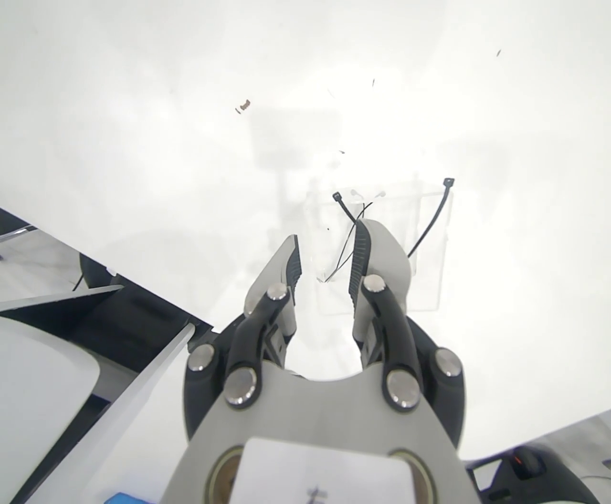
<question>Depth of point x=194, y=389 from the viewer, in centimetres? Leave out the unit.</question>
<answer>6.0</answer>
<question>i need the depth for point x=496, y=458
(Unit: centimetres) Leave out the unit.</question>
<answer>142.3</answer>
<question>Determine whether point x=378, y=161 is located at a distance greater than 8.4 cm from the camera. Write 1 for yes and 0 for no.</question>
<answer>1</answer>
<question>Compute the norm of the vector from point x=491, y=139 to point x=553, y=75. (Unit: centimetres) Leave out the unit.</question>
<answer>4.7</answer>
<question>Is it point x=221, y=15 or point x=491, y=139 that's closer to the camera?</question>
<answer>point x=221, y=15</answer>
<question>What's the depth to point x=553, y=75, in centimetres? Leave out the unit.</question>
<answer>13.7</answer>
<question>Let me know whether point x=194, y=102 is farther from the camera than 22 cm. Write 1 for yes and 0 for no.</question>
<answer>0</answer>
